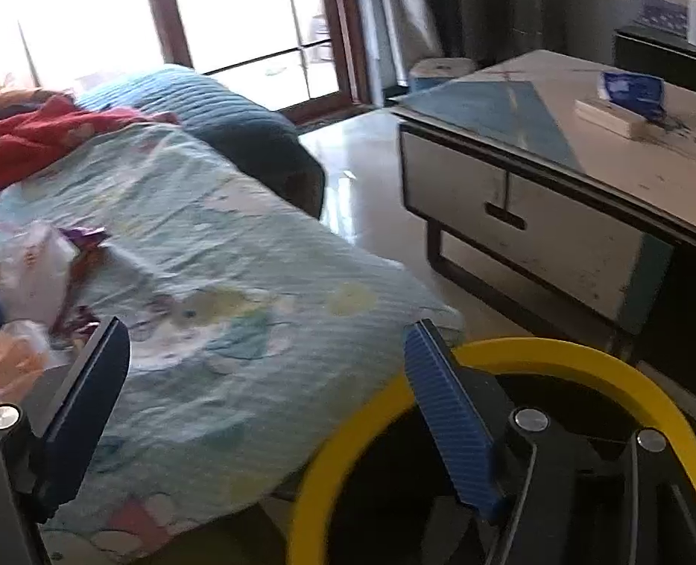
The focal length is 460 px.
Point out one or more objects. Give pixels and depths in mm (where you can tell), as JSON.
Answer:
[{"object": "low coffee table", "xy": [606, 199], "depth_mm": 648}, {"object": "yellow-rimmed black bin", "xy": [378, 528]}, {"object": "blue packet", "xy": [633, 91], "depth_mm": 796}]

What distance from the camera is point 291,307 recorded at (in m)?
0.312

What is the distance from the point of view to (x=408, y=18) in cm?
179.3

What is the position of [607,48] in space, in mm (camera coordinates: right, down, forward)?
(1412, -1109, 1867)

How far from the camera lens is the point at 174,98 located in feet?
3.423

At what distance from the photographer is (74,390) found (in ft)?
0.275

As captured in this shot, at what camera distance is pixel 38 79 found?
1.353 meters

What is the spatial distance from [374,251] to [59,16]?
1485 millimetres

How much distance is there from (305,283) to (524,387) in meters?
0.187

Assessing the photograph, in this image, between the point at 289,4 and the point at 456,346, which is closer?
the point at 456,346

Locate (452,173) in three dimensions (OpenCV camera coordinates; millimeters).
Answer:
(227, -223, 937)

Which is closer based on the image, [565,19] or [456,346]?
[456,346]

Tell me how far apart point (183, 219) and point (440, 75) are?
161.9cm

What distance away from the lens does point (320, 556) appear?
0.236 m

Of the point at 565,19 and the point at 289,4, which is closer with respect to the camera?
the point at 289,4

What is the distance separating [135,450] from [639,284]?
2.504 ft

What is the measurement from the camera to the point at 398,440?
0.325m

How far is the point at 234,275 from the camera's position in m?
0.344
